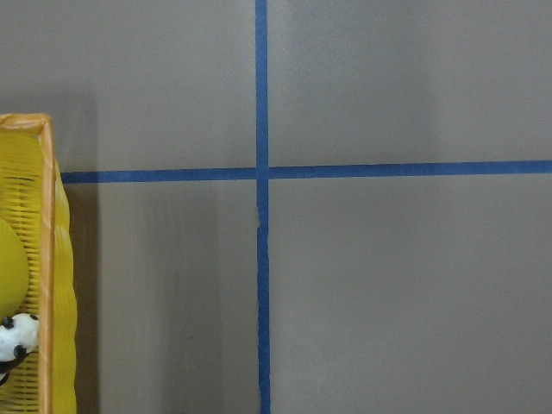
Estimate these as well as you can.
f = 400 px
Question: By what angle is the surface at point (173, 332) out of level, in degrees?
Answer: 0

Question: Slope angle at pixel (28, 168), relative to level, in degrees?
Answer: 58

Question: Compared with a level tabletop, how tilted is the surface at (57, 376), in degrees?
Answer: 78

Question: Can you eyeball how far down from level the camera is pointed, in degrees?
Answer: 85

